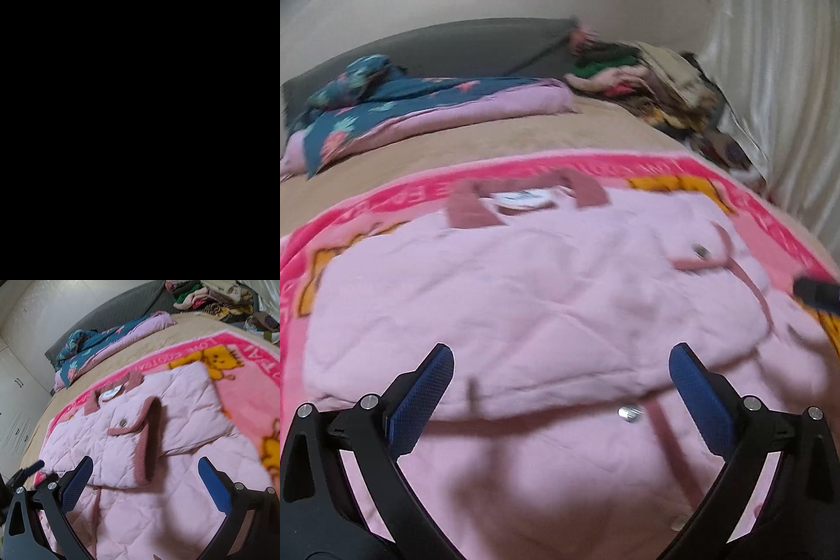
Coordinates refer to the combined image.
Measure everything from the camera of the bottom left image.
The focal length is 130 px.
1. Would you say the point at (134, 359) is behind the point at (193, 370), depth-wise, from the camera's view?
yes
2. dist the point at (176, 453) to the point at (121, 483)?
9.1 centimeters
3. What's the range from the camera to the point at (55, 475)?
16.0 centimeters
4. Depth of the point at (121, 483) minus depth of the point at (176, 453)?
-2.8 centimeters
